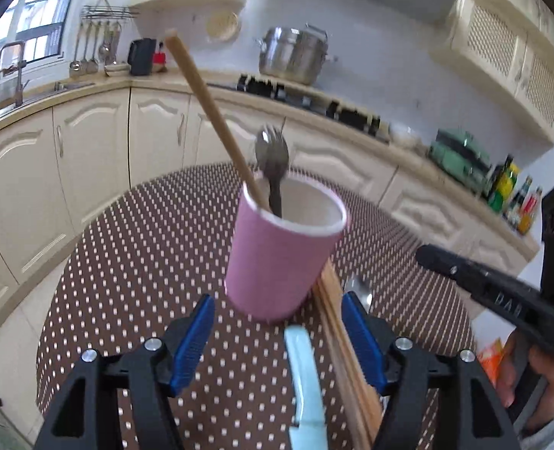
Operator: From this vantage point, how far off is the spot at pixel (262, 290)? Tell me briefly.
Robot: Roughly 15.1 cm from the viewpoint.
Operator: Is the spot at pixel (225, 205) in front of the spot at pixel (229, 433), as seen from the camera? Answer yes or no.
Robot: no
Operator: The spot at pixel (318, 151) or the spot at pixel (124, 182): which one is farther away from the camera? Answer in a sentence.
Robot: The farther one is the spot at pixel (124, 182).
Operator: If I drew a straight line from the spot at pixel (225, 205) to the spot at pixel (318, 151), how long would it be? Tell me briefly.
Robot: Roughly 56.6 cm in a straight line.
